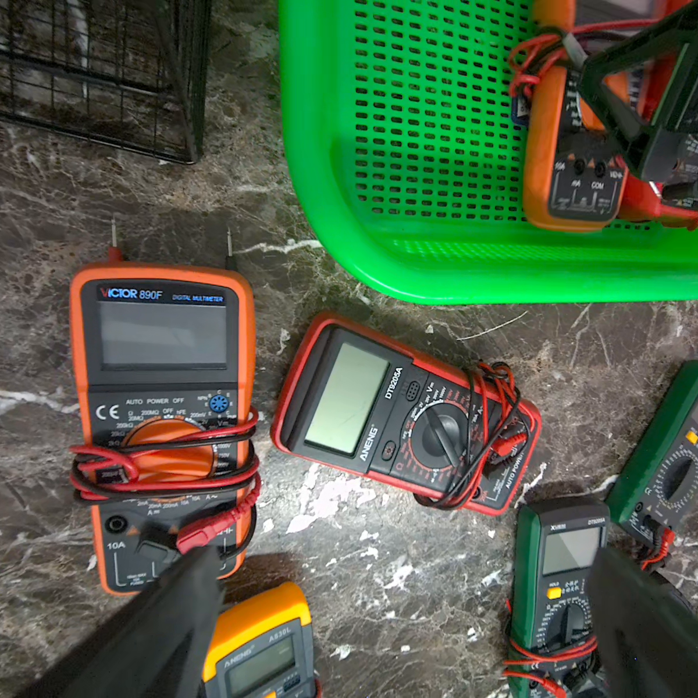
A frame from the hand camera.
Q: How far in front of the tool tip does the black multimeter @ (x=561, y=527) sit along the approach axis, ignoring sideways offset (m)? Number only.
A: 0.169
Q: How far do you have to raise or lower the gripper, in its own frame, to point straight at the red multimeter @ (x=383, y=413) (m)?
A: 0.060 down
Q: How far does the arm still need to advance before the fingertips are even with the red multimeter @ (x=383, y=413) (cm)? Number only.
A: 14.4
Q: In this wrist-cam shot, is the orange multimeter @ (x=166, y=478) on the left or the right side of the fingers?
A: left
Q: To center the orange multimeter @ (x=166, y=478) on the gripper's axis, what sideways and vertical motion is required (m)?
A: 0.122 left, 0.058 down
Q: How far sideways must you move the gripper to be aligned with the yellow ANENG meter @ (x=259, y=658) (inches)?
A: 3.6 left
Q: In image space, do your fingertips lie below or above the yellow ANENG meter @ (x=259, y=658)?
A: above
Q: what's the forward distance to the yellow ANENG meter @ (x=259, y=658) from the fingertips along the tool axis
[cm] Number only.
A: 7.4
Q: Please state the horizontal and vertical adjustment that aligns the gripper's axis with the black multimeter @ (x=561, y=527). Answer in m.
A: 0.134 right, 0.188 down
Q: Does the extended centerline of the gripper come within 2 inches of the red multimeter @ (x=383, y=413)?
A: no
